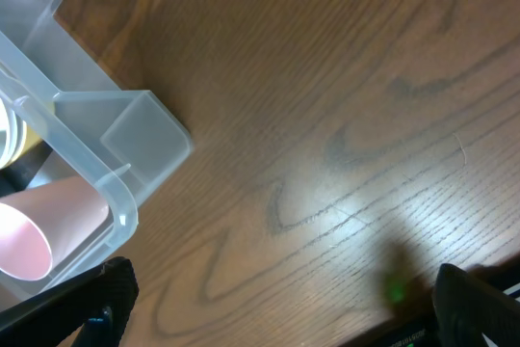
With the cup as the fixed target, is the container @ (108,128) moved down or up in the image?
Answer: down
Are my jaws positioned on the left of the container @ (108,128)? True or false?
Answer: false
Does forward motion of 0.3 m put the gripper's fingertips on the far side of the point level with the cup? True or false?
Answer: true
Image-frame direction for moving the cup into line with the gripper: left or right?
Answer: right
Does 0.4 m of forward motion overshoot the container @ (108,128), in terms of where the gripper's fingertips end up? True or false?
Answer: true
